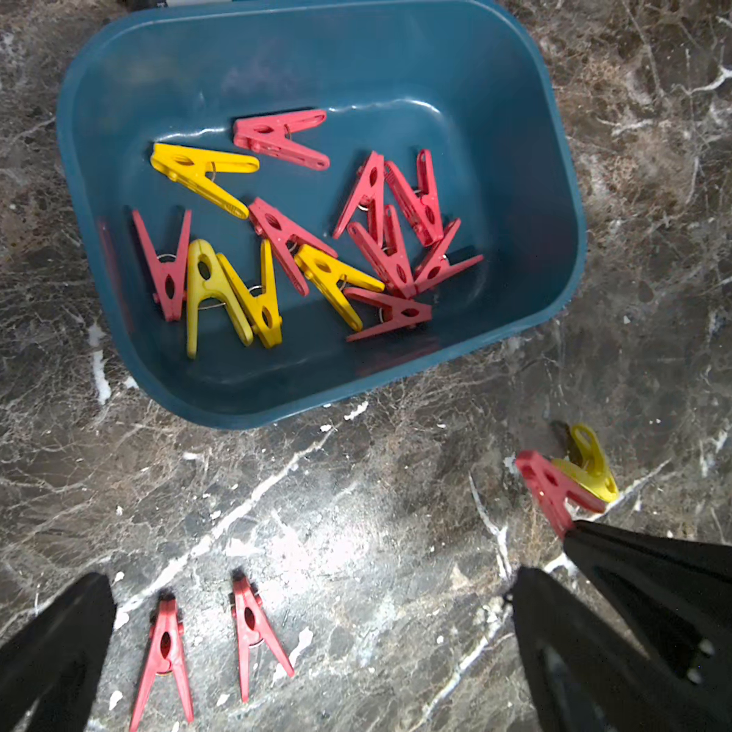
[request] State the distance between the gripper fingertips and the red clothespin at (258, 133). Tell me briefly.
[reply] The red clothespin at (258, 133) is 215mm away.
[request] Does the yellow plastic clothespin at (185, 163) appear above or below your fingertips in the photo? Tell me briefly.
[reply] In the photo, the yellow plastic clothespin at (185, 163) is above the fingertips.
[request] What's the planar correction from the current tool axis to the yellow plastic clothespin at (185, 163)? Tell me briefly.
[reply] 66mm left and 74mm up, roughly.
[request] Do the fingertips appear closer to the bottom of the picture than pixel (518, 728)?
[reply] No.
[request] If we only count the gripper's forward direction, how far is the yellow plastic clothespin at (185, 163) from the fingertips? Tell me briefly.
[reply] Around 181mm forward.
